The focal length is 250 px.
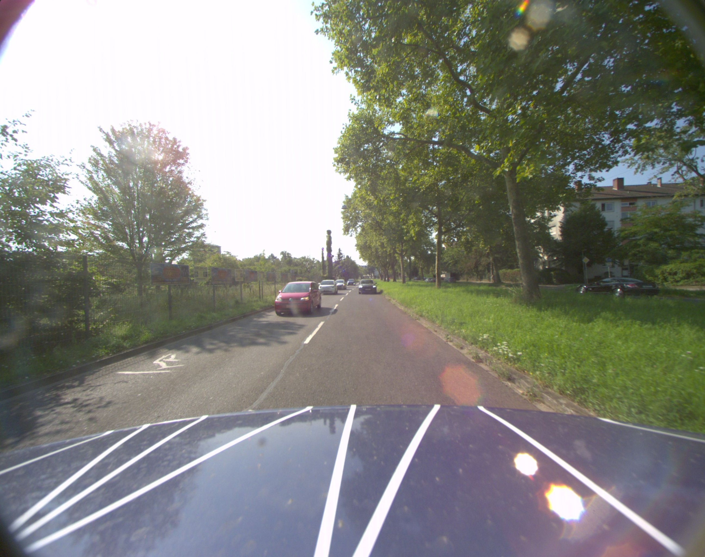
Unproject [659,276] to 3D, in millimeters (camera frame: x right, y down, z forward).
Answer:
(26315, -393, 21345)

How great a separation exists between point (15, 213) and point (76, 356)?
309cm

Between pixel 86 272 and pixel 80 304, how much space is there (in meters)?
0.82

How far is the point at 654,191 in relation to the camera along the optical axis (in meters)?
38.2

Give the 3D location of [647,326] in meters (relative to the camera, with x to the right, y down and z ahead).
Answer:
(6.32, 0.97, 5.32)

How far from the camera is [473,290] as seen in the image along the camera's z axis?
15575 mm

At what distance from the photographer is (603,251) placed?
3120 cm

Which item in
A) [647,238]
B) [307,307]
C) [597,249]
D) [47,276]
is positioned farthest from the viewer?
[597,249]

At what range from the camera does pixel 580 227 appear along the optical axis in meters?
34.9

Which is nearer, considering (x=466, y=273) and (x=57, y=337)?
(x=57, y=337)

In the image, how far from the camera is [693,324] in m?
5.19

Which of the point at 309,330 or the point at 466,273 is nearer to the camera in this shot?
the point at 309,330

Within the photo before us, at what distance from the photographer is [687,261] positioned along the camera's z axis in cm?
2107

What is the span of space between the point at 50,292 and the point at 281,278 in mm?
14786

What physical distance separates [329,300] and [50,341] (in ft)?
46.8

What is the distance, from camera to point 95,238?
13.5 metres

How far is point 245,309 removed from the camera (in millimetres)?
12029

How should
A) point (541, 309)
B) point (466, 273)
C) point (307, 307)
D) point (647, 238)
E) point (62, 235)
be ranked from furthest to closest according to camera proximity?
point (466, 273) > point (647, 238) > point (307, 307) > point (541, 309) > point (62, 235)

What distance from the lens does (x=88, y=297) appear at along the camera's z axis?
19.2 ft

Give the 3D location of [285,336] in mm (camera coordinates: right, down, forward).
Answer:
(-2045, 1642, 7421)

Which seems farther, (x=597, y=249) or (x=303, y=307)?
(x=597, y=249)

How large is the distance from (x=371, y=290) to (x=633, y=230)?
86.8 feet

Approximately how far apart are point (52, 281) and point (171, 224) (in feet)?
39.1
